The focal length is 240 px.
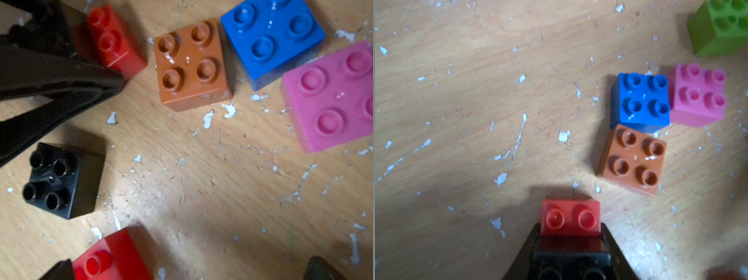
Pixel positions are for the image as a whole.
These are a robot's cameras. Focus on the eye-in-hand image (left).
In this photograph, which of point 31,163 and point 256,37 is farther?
point 31,163

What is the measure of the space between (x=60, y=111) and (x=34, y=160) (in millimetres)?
32

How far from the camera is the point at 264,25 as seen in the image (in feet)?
0.33

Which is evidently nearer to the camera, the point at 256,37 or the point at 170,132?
the point at 256,37

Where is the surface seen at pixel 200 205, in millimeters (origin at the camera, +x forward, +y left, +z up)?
(122, -7, -30)

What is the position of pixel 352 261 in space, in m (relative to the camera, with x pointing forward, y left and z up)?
(0.102, -0.068, -0.046)

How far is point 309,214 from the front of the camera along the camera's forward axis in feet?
0.35

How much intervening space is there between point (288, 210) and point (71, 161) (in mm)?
107

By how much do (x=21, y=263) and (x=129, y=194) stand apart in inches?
3.40

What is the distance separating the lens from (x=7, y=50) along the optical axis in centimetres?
8.3

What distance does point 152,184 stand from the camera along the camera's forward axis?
0.429 feet

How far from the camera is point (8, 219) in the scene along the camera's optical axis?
15.9 cm

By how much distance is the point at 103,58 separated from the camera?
0.13 metres

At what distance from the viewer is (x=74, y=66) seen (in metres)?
0.10

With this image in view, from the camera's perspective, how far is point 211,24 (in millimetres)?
107

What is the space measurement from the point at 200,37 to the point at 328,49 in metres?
0.06

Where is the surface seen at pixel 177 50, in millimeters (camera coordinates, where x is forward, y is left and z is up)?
(110, 4, 38)

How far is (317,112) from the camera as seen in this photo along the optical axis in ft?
0.30

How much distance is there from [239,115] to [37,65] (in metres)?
0.09

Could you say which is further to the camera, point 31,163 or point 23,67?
point 31,163

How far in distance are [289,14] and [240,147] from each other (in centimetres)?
5.7
